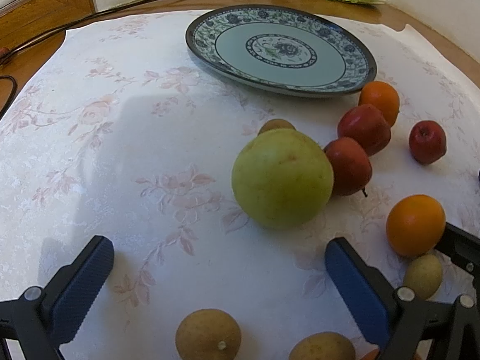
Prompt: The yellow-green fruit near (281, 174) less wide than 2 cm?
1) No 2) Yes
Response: 1

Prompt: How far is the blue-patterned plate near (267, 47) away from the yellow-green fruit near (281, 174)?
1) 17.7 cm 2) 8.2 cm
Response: 1

